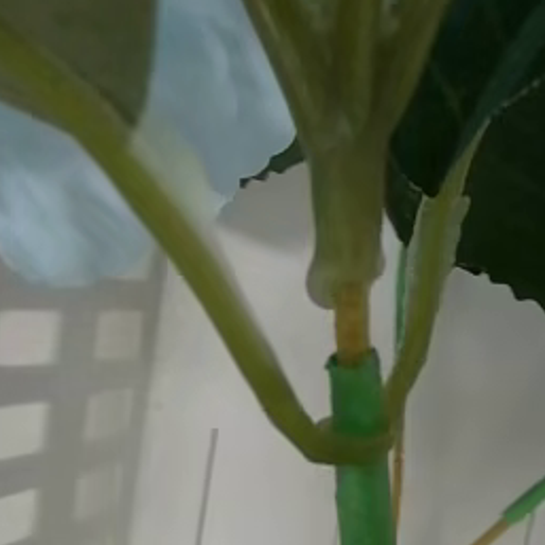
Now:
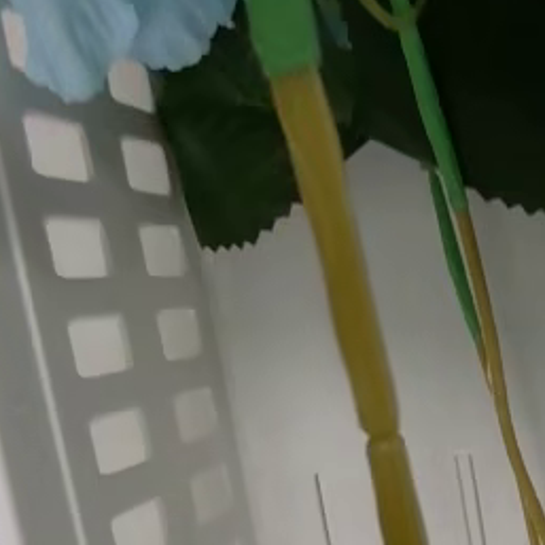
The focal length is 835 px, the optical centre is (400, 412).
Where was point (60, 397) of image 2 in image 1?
out of view
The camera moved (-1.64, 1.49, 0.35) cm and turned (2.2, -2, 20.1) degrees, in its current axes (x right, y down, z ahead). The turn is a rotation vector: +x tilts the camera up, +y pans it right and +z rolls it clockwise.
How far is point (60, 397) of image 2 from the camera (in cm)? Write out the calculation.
Match in image 1: out of view, so can't triangulate
Depth ≈ 19.8 cm
